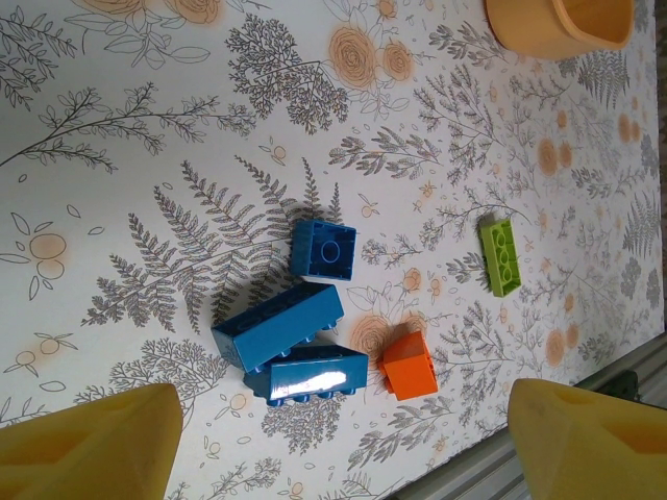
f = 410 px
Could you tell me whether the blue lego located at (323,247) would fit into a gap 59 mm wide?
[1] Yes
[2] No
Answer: [1]
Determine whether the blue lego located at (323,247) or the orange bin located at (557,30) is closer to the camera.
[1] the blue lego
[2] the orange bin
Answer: [1]
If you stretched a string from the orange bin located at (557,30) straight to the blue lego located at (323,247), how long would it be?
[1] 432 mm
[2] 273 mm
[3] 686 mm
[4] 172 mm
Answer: [2]
